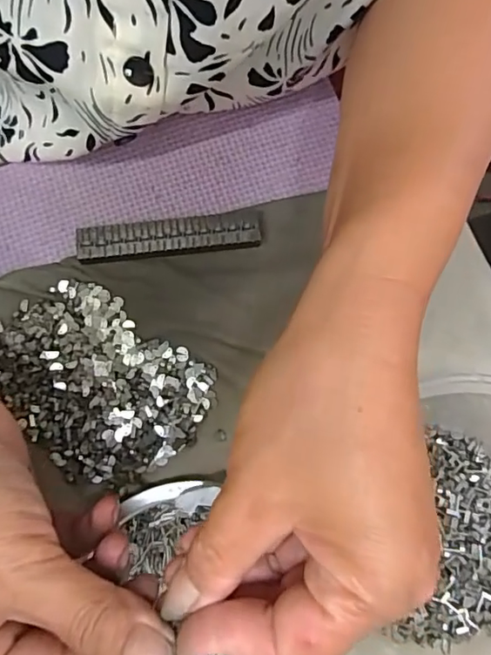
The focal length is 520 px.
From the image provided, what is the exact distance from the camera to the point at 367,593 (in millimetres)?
129

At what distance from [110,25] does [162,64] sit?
2.4 cm

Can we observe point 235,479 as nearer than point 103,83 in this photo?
Yes

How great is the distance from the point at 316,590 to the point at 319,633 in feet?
0.03

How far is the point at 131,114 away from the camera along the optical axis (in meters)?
0.24

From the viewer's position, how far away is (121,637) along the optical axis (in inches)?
6.26

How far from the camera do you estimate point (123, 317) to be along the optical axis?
28.1cm

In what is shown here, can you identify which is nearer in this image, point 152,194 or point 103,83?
point 103,83

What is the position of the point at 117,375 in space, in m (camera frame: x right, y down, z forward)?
(-0.067, 0.025, 0.272)

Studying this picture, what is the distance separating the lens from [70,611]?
15.6cm

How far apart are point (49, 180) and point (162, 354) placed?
12.1 cm

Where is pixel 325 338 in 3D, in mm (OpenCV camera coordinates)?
(22, 3, 146)

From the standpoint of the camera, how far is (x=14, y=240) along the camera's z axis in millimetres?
293

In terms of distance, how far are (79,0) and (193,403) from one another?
0.606ft

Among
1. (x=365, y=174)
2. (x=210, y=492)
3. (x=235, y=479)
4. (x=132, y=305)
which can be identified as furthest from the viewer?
(x=132, y=305)

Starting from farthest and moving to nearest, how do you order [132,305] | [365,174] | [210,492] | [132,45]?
1. [132,305]
2. [210,492]
3. [132,45]
4. [365,174]

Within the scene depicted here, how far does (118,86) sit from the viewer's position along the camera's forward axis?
0.23 m

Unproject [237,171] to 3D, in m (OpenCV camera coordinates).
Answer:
(-0.005, -0.091, 0.303)

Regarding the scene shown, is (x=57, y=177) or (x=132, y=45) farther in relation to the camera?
(x=57, y=177)

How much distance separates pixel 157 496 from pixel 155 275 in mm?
116

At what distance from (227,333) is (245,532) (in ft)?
0.47

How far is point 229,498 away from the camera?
15.1 cm

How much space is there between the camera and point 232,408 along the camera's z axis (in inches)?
10.76
